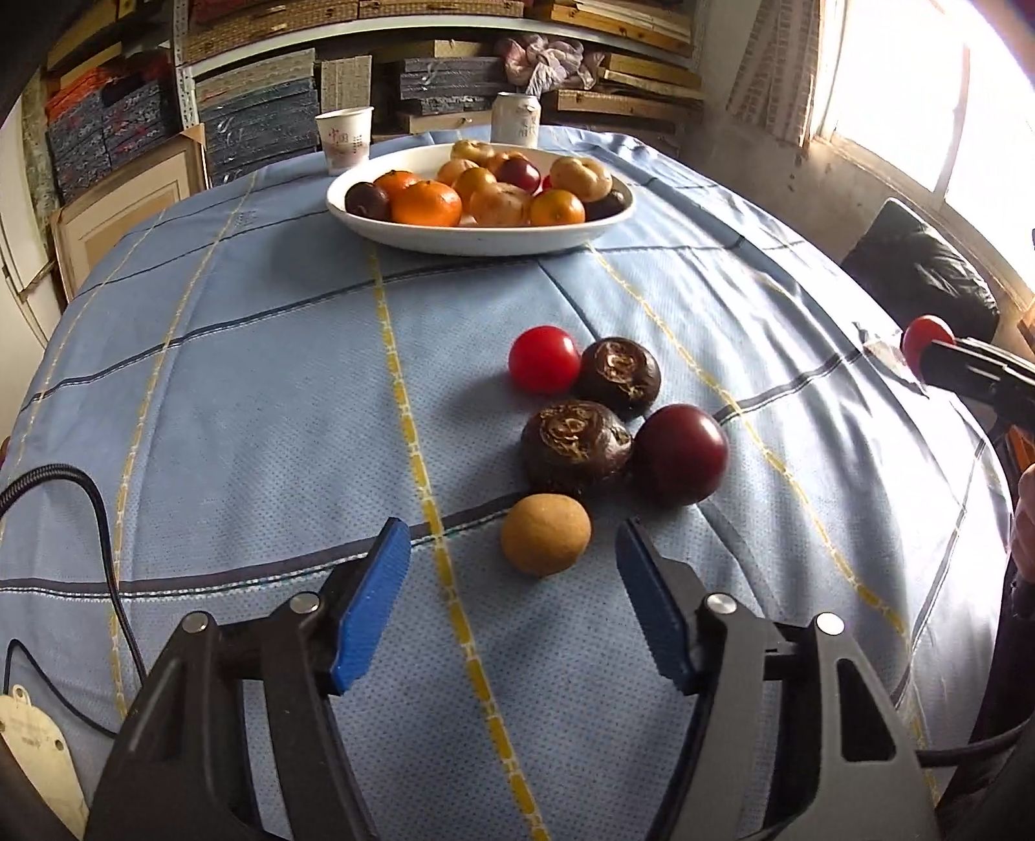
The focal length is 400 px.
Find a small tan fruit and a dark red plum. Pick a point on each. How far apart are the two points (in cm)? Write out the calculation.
Small tan fruit: at (546, 534), depth ≈ 11.9 cm
Dark red plum: at (679, 453), depth ≈ 13.1 cm
Difference in the image plane ≈ 5.4 cm
Depth difference = 13.1 - 11.9 = 1.2 cm
Distance = sqrt(difference in the image plane^2 + depth difference^2) = sqrt(5.4^2 + 1.2^2) = 5.5 cm
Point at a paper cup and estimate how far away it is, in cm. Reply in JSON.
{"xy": [345, 140], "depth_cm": 35.0}
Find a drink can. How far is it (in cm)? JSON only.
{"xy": [515, 118], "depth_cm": 40.7}
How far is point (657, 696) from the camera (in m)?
0.10
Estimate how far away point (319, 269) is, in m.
0.24
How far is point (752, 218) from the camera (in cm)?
39.2
